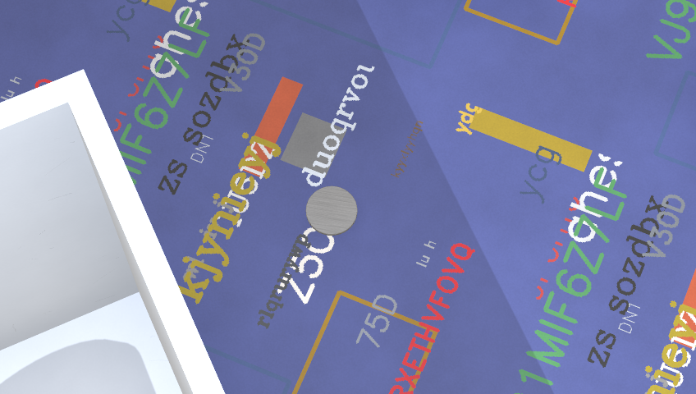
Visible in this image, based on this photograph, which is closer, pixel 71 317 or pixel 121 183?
pixel 121 183

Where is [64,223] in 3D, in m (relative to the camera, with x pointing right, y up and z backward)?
(-0.112, -0.011, -0.716)

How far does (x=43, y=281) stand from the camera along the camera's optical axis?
763 mm

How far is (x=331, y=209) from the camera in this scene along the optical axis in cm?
83.9

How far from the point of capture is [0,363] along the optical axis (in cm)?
81.3

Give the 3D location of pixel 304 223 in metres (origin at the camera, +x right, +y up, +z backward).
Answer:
(-0.020, -0.012, -0.839)

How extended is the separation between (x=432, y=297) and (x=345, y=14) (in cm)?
14.8

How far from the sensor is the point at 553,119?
0.857 meters

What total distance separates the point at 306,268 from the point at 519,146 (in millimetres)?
116

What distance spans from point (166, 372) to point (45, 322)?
5.8 cm

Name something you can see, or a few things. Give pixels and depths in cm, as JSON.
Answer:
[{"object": "coin", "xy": [331, 210], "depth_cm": 83.9}]

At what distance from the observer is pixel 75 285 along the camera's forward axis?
30.81 inches

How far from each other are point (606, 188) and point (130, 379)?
23.6 cm

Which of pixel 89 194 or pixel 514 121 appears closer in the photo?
pixel 89 194

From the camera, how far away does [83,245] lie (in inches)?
29.32

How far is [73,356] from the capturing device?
814 mm

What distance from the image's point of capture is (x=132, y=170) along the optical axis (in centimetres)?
84.9

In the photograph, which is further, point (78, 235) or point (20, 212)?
point (78, 235)
